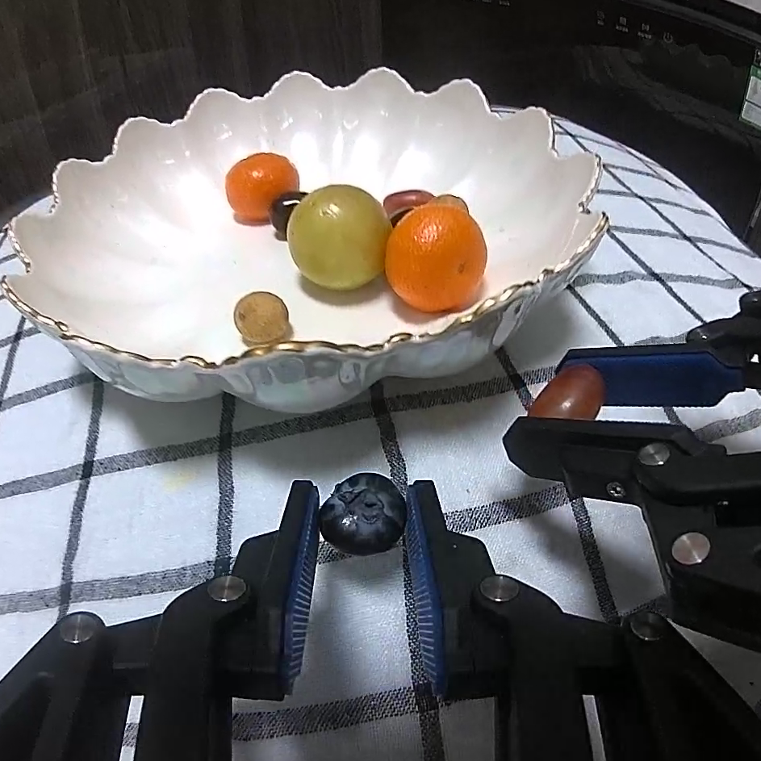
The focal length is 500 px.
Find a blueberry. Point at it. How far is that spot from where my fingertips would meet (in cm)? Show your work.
Where the fingertips would meet: at (358, 499), depth ≈ 13.1 cm
Blueberry: at (361, 525), depth ≈ 11.3 cm
Ahead = object depth - fingertip depth = 11.3 - 13.1 = -1.8 cm
Right of the fingertips ≈ 0.1 cm
Down from the fingertips ≈ 0.2 cm
Straight-line distance = √(ahead² + right² + down²) = √((-1.8)² + 0.1² + 0.2²) = 1.8 cm
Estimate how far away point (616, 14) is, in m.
0.383
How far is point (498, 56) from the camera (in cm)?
53.8
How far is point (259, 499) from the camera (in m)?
0.168
